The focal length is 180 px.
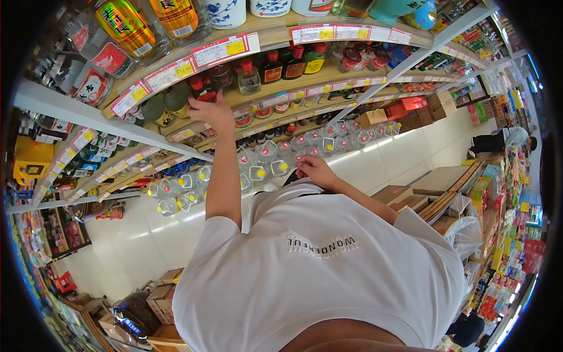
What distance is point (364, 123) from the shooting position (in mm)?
1317

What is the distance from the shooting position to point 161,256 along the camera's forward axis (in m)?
1.55

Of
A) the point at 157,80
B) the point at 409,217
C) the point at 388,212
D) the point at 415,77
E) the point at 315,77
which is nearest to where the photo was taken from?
the point at 157,80

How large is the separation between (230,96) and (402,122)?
6.005 feet

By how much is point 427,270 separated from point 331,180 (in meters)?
0.35

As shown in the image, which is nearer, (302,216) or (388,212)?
(302,216)

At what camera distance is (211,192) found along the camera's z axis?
1.411 feet

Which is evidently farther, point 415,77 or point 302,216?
point 415,77

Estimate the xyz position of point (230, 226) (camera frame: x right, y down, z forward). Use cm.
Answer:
(-10.6, 10.5, 36.6)

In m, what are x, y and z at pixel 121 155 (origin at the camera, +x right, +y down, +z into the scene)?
(-0.612, -0.086, 0.488)

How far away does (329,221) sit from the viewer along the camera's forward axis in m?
0.32

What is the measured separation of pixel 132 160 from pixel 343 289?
0.74 metres

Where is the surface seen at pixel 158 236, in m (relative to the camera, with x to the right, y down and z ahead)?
(-1.312, 0.642, 1.548)

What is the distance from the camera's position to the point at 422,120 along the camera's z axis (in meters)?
1.21

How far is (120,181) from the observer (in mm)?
747

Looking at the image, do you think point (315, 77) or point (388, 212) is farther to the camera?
point (315, 77)

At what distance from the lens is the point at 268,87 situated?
52.6cm

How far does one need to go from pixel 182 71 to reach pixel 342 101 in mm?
833

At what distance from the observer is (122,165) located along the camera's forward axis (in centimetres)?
51.3

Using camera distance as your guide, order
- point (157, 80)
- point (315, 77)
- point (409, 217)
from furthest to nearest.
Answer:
point (315, 77) > point (409, 217) > point (157, 80)

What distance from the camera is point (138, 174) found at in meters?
0.78

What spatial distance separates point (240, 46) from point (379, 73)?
615mm

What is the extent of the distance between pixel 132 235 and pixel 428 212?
2784mm
